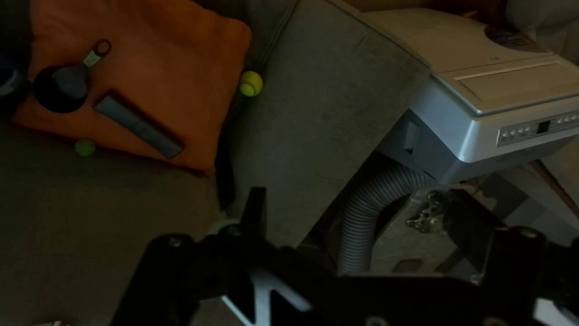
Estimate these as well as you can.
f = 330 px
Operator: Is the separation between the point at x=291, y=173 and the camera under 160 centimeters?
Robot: yes
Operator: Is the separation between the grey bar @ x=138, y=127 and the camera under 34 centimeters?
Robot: no
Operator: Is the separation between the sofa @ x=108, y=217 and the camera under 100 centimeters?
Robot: yes
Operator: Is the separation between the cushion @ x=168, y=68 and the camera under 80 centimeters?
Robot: yes
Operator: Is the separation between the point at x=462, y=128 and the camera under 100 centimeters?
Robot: yes
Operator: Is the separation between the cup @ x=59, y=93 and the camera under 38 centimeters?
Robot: no
